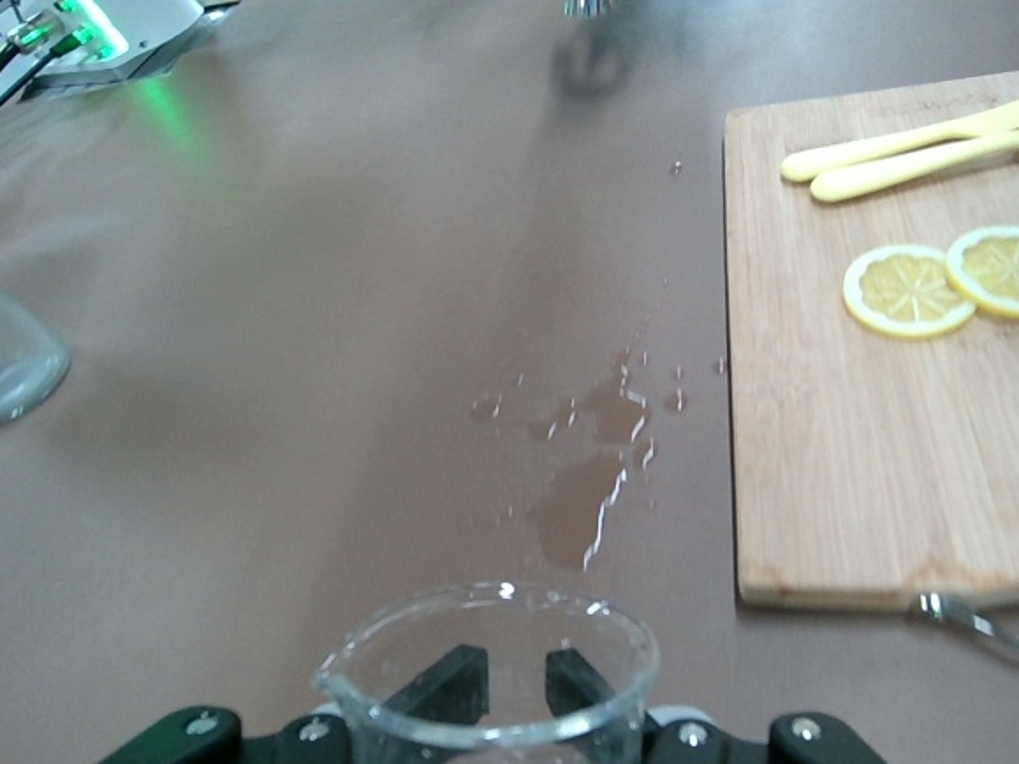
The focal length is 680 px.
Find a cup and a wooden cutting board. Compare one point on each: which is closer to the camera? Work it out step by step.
Cup: at (490, 699), depth ~ 15.2 cm
Wooden cutting board: at (956, 462), depth ~ 25.9 cm
Comparison: 15.2 < 25.9
Closer: cup
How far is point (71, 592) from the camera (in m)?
0.340
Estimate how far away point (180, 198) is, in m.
0.580
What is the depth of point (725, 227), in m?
0.395
